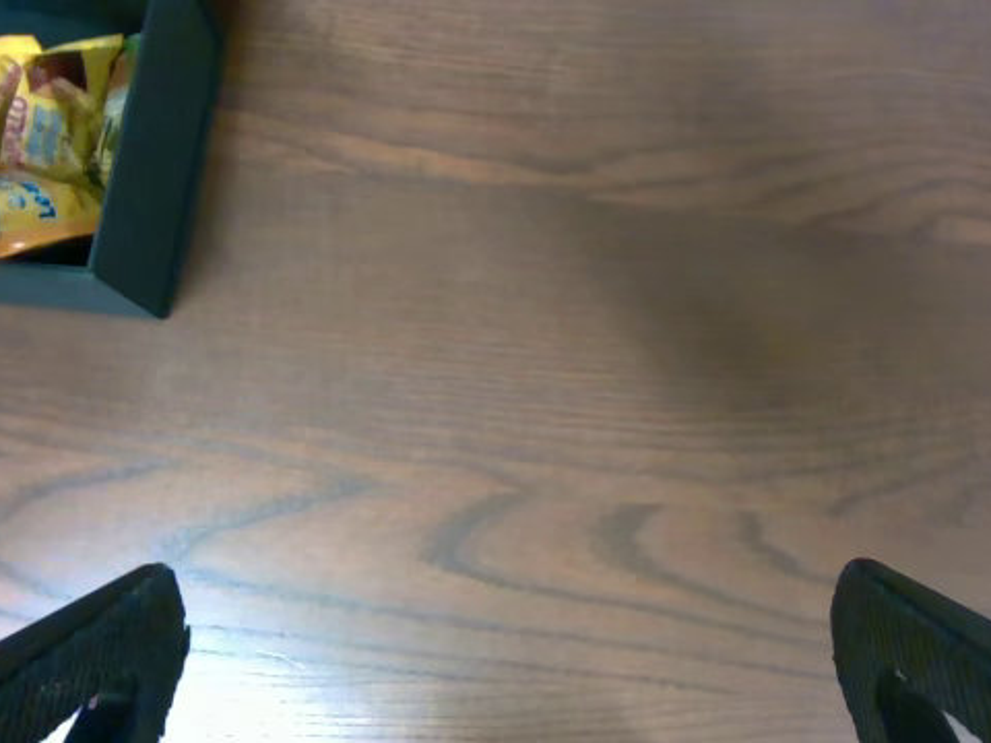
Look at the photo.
Side offset from my fingertips to the yellow crinkly snack packet at [52, 131]?
Answer: left: 235 mm
If the hand keeps moving straight where it points, how far until the fingertips are level with the yellow crinkly snack packet at [52, 131]?
Answer: about 294 mm
In the image, to point at the yellow crinkly snack packet at [52, 131], up or down for the end effector?
Answer: up
